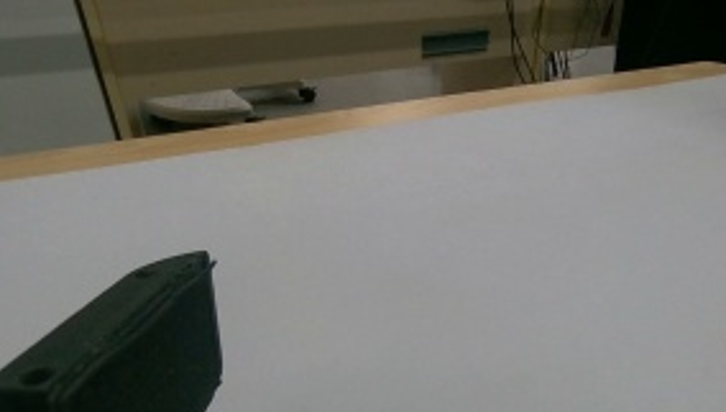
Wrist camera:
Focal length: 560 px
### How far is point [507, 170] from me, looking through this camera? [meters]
Close to 0.376 m.

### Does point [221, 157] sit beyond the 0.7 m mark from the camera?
no

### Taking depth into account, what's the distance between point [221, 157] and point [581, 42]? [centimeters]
Best guess: 160.8 cm.

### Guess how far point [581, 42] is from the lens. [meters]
Looks like 1.717 m.

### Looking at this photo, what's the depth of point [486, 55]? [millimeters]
That's 1646 mm.

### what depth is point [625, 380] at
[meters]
The camera is 0.211 m from point [625, 380].

